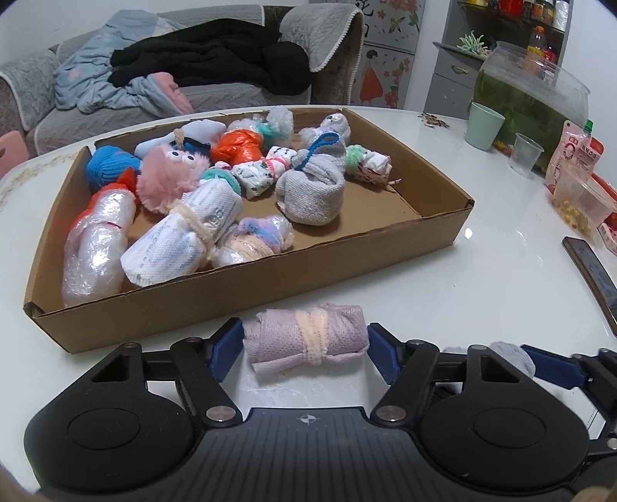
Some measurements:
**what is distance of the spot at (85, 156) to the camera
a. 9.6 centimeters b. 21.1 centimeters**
b. 21.1 centimeters

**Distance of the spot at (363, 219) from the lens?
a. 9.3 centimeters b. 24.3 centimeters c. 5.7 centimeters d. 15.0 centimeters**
b. 24.3 centimeters

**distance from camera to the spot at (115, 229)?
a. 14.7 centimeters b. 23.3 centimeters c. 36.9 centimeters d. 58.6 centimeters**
a. 14.7 centimeters

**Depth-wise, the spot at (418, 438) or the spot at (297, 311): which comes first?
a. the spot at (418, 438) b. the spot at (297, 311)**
a. the spot at (418, 438)

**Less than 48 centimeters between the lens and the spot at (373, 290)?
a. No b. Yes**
b. Yes

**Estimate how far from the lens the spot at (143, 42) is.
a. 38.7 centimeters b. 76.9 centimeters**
b. 76.9 centimeters

